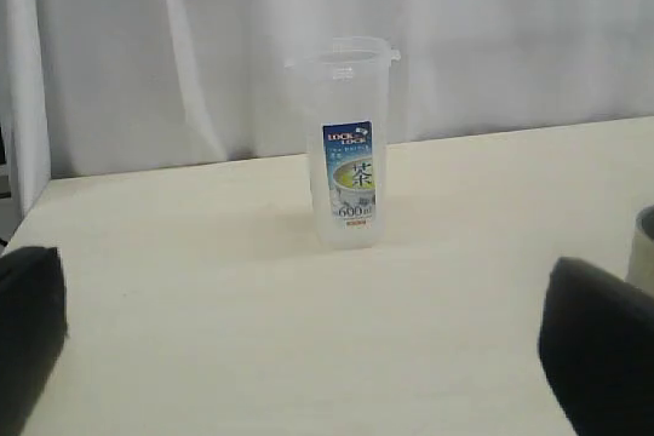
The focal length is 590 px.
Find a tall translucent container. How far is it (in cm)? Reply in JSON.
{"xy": [344, 84], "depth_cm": 44.6}
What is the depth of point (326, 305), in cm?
44.6
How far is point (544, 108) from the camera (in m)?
0.712
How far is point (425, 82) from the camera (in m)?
0.681
